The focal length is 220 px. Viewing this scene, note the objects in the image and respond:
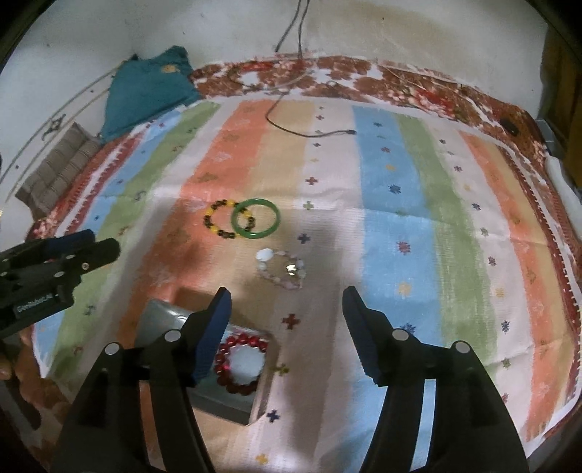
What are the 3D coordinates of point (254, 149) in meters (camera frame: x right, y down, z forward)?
(-0.072, -0.179, 0.424)

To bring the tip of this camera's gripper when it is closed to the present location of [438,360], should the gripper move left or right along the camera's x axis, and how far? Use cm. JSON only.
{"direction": "right", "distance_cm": 5.4}

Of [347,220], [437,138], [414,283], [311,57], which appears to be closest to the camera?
[414,283]

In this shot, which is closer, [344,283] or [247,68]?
[344,283]

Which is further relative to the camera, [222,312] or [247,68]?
[247,68]

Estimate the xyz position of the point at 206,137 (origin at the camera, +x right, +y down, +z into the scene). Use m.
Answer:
(-0.199, -0.238, 0.466)

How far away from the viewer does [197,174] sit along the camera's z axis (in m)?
0.392

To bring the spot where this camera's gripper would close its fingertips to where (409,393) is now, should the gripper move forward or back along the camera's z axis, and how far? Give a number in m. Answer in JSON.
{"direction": "back", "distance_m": 0.081}

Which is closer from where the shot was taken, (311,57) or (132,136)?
(132,136)

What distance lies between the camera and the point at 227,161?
410mm

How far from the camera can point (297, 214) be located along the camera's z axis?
0.328 meters

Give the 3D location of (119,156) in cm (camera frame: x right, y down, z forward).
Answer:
(-50.1, -24.0, 48.3)

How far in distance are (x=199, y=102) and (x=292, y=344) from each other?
0.743m

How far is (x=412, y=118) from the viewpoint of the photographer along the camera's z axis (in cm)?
49.6

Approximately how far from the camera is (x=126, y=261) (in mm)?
292

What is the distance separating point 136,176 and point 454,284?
0.650m

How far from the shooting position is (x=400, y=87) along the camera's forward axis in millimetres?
578

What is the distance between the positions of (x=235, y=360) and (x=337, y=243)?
0.645 ft

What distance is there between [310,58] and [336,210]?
761 mm

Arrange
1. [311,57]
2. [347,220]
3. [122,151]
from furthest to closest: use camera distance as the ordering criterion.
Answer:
1. [311,57]
2. [122,151]
3. [347,220]

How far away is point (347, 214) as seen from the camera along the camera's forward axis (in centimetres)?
31.8

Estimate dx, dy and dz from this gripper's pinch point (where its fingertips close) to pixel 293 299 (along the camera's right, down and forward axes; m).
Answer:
(0.003, 0.037, 0.130)

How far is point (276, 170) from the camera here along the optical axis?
0.384m

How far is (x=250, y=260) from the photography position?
292 mm

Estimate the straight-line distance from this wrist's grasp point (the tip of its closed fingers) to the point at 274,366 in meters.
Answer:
0.137

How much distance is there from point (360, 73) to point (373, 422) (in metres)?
0.924

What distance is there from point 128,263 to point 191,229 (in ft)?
0.408
